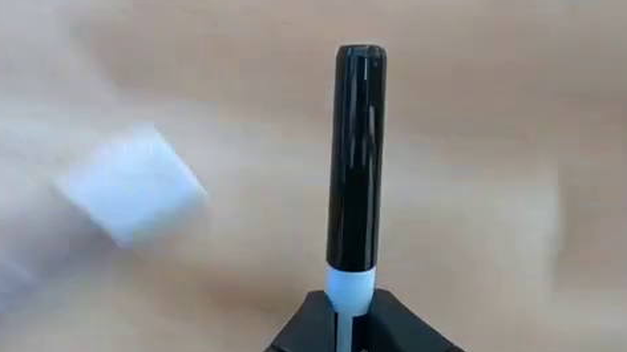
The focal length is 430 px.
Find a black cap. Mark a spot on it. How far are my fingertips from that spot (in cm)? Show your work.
Where the fingertips would meet: pixel (351, 308), depth ≈ 10.9 cm
Black cap: pixel (360, 59), depth ≈ 8.1 cm
Ahead = object depth − fingertip depth = 8.1 − 10.9 = -2.8 cm
Right of the fingertips ≈ -0.1 cm
Down from the fingertips ≈ -5.2 cm
Straight-line distance = √(ahead² + right² + down²) = √((-2.8)² + (-0.1)² + (-5.2)²) = 5.9 cm
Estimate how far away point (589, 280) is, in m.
0.137
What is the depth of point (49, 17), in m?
0.115
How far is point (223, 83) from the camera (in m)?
0.121
